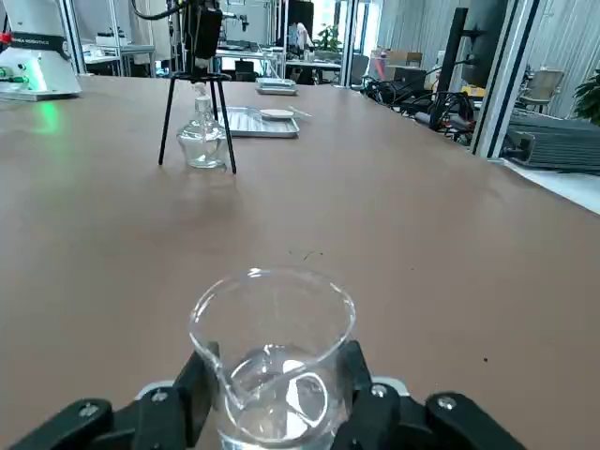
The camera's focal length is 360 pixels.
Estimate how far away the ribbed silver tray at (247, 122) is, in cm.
77.8
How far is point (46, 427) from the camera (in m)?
0.092
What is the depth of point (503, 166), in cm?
65.8
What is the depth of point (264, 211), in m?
0.411
